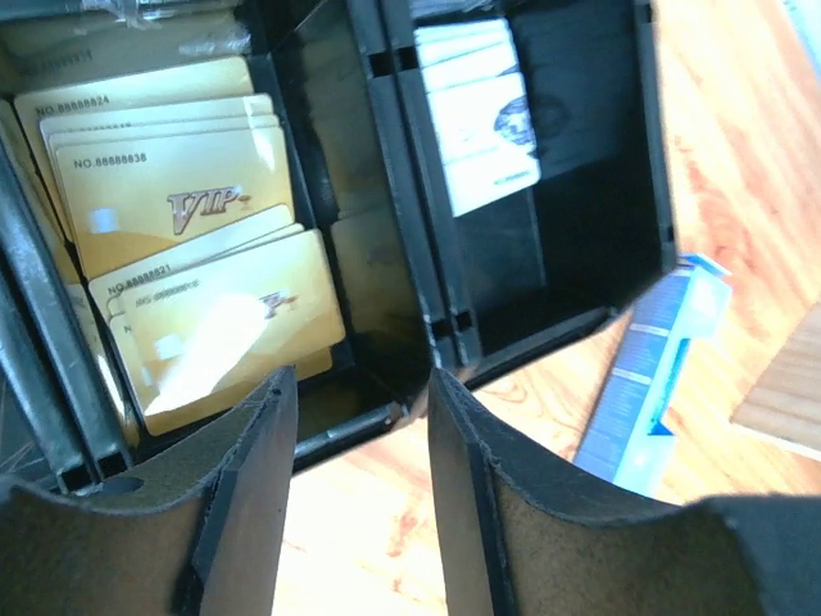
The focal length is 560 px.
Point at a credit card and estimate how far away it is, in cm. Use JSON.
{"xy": [143, 208], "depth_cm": 21.5}
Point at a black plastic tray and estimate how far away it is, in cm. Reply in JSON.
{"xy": [358, 401], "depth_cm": 24.1}
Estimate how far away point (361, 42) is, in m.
0.172
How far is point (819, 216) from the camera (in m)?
0.419
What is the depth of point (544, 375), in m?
0.327
